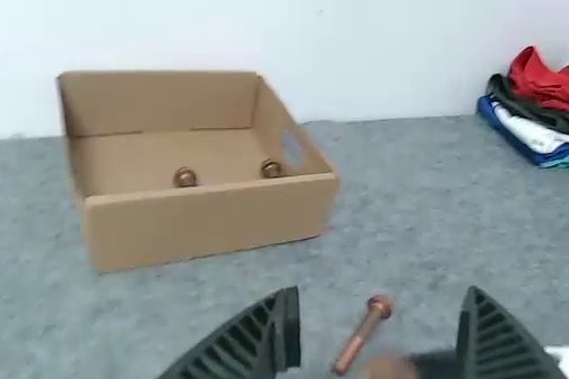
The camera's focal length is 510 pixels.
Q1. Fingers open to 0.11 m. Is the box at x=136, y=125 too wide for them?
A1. yes

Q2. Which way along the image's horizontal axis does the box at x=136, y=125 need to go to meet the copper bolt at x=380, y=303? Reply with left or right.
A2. right

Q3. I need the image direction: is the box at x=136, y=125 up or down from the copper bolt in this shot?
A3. up

